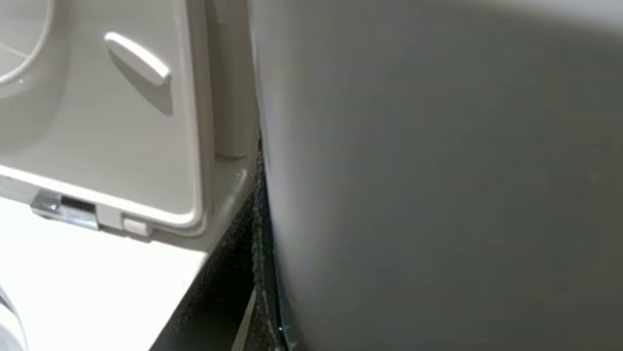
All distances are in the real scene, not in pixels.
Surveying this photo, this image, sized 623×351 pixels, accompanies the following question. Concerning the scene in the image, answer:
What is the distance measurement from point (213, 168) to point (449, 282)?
0.45 metres

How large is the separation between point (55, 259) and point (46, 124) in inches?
4.55

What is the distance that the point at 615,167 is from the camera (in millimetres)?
43

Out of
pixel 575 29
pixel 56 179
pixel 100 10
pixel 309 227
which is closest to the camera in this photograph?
pixel 575 29

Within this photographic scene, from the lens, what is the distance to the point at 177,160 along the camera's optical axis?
49.0 cm

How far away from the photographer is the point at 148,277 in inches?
21.31

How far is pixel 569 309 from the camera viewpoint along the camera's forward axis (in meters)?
0.05

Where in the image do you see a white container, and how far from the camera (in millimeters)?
[516, 154], 45 millimeters

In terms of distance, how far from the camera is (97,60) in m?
0.45

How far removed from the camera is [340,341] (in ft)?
0.23

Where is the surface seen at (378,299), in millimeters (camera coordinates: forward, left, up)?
(60, -6, -12)

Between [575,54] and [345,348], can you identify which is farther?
[345,348]

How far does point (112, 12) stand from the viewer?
0.42m

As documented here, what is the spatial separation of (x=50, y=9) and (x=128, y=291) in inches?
8.87

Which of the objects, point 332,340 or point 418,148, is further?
point 332,340

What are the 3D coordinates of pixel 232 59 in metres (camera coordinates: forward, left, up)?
(0.464, 0.054, 0.080)

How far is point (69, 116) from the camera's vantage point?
48.6 centimetres

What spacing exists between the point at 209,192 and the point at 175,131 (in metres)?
0.06
